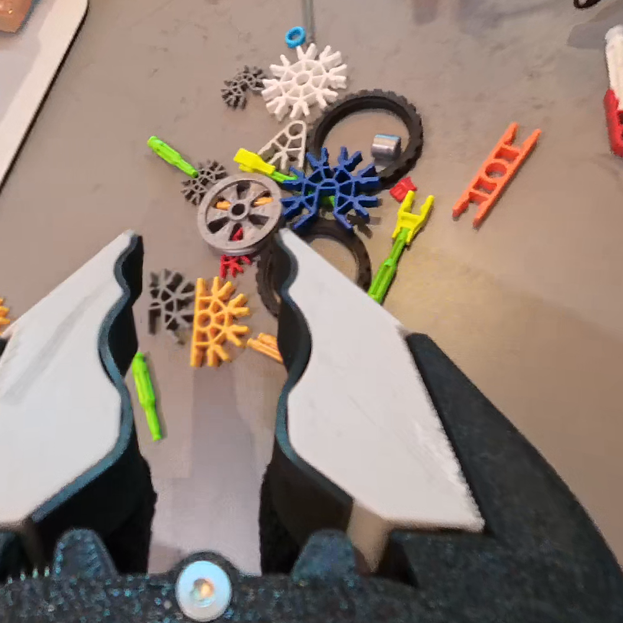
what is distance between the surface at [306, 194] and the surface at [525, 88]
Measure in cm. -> Going straight from the surface at [306, 194] to the surface at [525, 88] covers 8.9 cm.
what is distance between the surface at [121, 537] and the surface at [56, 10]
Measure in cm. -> Going straight from the surface at [121, 537] to the surface at [56, 10] covers 31.0 cm.
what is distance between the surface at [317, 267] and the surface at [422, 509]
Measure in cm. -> Going straight from the surface at [317, 267] to the surface at [422, 509] covers 6.2 cm.
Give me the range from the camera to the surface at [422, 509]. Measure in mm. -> The surface at [422, 509] is at a depth of 69 mm.
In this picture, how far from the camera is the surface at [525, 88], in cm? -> Looking through the camera, the surface at [525, 88] is about 19.5 cm away.
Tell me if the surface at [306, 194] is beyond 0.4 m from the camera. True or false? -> False.
